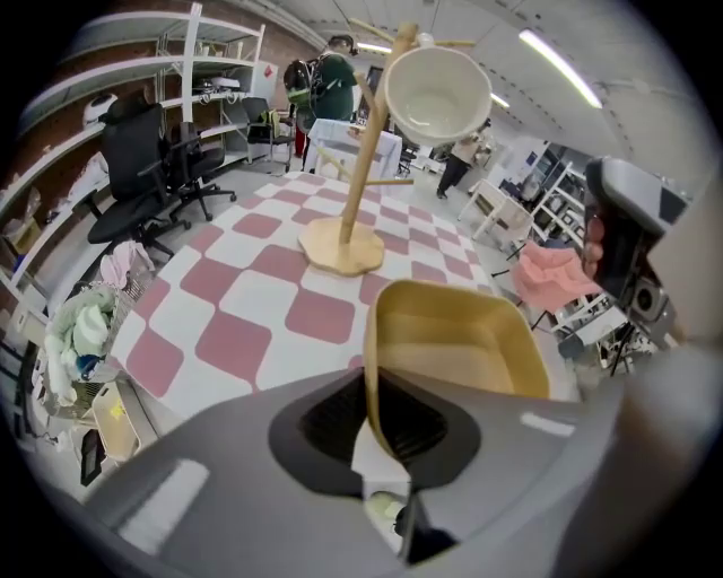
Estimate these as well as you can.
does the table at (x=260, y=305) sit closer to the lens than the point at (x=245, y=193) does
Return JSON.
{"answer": true}

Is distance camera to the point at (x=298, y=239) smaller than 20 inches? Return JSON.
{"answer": true}

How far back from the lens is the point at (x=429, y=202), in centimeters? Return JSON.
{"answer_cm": 255.7}

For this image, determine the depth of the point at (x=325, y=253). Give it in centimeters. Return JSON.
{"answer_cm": 27.4}

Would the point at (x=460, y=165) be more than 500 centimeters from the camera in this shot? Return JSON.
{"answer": false}

